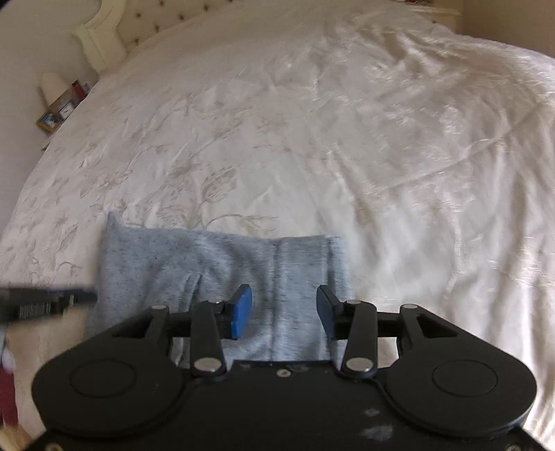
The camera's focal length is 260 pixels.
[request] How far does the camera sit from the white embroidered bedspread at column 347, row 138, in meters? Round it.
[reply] 0.32 m
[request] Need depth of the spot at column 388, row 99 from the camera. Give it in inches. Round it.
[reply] 14 in
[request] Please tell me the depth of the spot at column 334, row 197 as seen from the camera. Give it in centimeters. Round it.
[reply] 27 cm
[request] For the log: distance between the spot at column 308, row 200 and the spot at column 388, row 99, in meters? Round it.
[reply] 0.23 m
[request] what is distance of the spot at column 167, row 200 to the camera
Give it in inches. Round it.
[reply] 13 in
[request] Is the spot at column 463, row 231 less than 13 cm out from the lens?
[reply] nope
